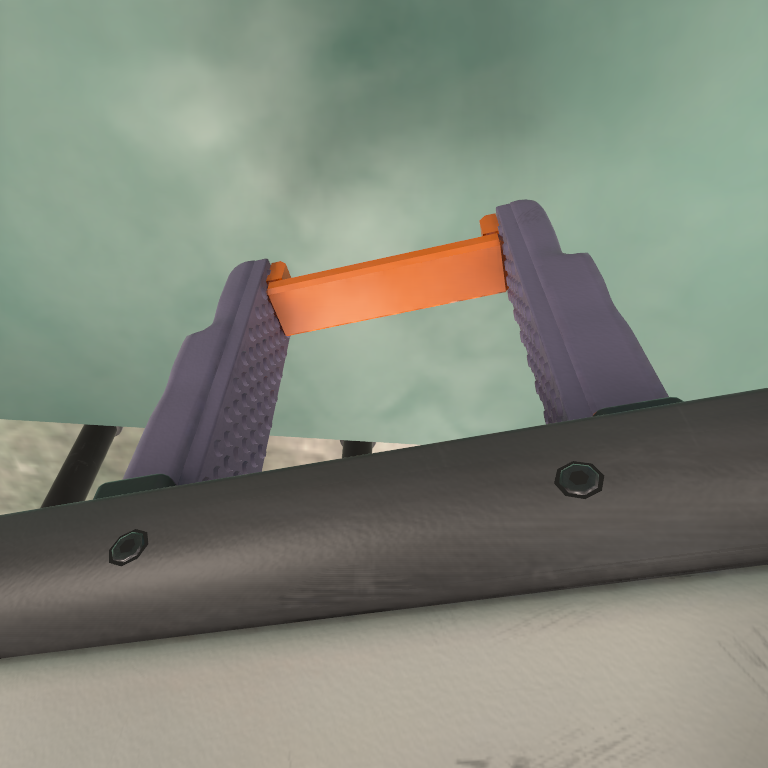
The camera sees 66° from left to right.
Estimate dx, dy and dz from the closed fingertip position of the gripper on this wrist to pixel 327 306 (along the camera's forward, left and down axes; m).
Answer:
(-0.009, 0.014, 0.011)

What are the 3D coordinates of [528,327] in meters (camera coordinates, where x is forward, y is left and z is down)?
(0.110, -0.027, -0.011)

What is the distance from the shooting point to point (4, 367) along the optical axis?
223 millimetres

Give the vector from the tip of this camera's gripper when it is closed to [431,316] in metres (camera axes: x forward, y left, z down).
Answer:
(0.058, -0.016, 0.006)

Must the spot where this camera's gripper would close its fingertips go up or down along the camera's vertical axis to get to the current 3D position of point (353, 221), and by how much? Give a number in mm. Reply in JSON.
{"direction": "up", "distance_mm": 21}

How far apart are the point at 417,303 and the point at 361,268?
0.016 metres

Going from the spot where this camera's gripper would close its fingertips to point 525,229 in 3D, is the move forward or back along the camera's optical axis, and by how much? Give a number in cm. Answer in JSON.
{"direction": "back", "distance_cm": 2.4}

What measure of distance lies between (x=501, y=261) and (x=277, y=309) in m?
0.054

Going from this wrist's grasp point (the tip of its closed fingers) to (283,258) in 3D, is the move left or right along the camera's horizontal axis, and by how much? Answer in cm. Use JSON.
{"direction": "left", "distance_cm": 3.4}

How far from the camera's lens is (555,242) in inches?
4.77

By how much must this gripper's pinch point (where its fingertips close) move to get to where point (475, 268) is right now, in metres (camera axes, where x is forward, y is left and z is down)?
(-0.016, -0.020, 0.004)

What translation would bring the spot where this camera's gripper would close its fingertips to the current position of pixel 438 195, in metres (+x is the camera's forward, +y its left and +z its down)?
(0.030, -0.016, -0.028)

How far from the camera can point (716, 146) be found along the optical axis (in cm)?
17.0

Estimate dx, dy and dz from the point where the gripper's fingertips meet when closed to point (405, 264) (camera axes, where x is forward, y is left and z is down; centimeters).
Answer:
(-1.6, -0.4, 0.3)

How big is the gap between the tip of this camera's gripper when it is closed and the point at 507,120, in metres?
0.058

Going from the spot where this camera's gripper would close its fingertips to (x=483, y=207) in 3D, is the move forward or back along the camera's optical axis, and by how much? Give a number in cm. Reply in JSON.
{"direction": "forward", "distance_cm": 3.2}

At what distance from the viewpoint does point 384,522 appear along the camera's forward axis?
6.1cm

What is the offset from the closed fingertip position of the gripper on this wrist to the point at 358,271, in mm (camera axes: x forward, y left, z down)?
(-14, 7, 4)

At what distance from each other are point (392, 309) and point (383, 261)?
0.012 m

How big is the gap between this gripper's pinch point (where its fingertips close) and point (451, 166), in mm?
46
